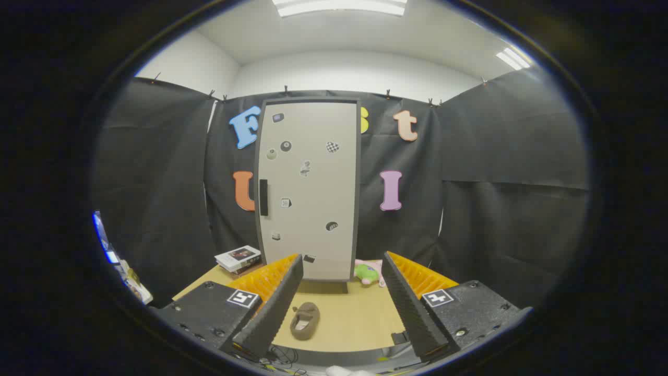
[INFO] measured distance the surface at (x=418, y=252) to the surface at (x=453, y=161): 89.5 cm.
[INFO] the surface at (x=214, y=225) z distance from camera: 109.8 cm.
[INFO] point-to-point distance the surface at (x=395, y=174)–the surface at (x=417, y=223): 49.4 cm.
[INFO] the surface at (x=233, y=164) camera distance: 110.7 cm.
